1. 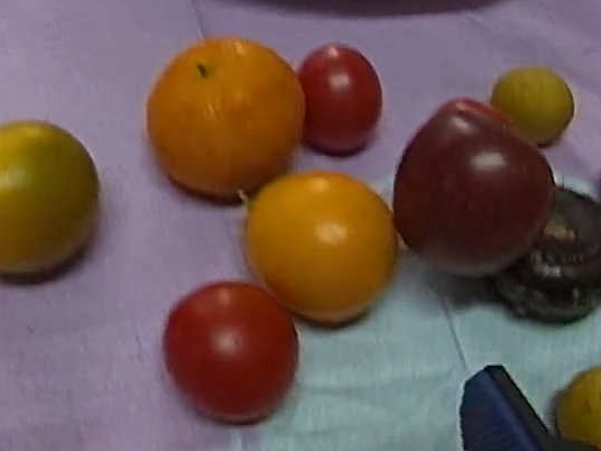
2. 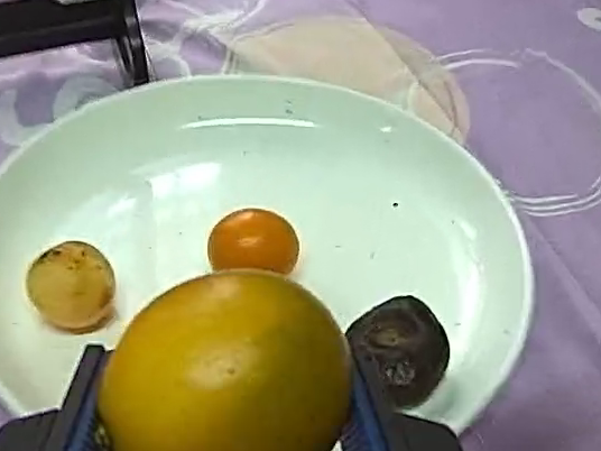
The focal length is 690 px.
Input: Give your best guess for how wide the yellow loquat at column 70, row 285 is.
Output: 4 cm.
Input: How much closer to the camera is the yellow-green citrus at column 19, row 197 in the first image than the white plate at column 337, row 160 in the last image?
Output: 22 cm.
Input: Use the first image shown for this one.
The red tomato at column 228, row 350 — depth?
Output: 14 cm.
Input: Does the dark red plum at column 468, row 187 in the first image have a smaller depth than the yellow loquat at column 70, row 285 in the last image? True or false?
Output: True.
